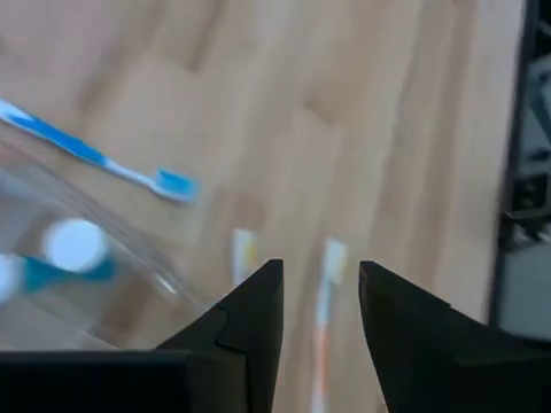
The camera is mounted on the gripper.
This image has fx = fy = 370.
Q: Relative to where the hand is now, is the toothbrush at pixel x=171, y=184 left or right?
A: Left
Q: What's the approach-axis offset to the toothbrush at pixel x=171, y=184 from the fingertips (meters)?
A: 0.154 m
